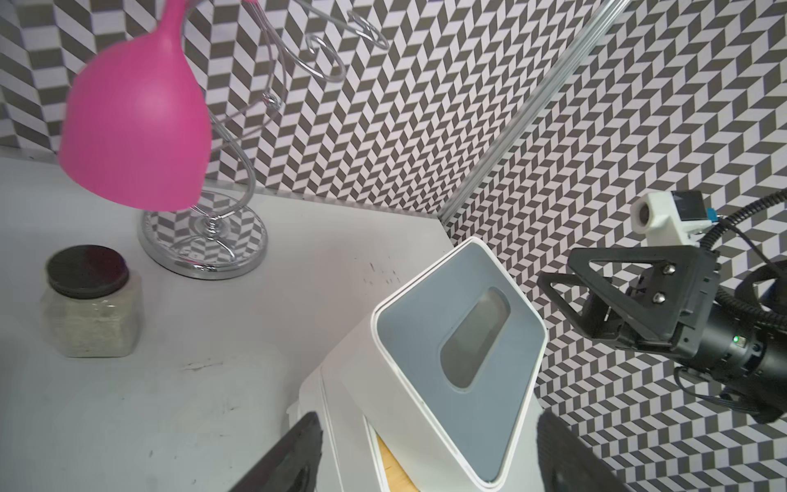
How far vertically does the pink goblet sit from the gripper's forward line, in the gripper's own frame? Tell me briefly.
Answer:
Around 79 millimetres up, I think.
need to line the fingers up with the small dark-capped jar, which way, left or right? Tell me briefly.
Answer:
Hmm, left.
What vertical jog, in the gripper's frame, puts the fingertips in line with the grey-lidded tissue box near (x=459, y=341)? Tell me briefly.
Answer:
Move the gripper 64 millimetres down.
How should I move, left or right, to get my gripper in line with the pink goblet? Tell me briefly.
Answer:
Should be left.
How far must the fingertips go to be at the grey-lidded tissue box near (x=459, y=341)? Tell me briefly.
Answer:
128 millimetres away.
